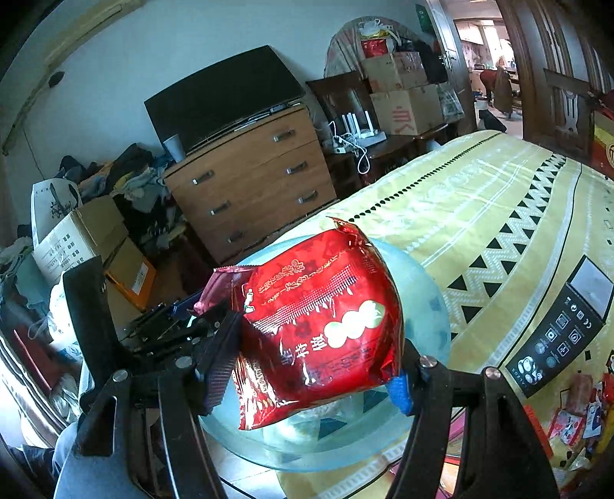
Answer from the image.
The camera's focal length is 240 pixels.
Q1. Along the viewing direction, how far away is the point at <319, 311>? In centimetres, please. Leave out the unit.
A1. 8.7

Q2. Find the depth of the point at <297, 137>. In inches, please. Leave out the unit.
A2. 42.1

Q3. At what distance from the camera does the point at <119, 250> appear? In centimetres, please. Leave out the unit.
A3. 74.4

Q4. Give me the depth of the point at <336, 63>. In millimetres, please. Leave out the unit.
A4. 1259

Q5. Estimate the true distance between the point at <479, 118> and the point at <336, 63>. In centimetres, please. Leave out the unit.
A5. 219.3

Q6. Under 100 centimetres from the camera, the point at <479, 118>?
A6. No

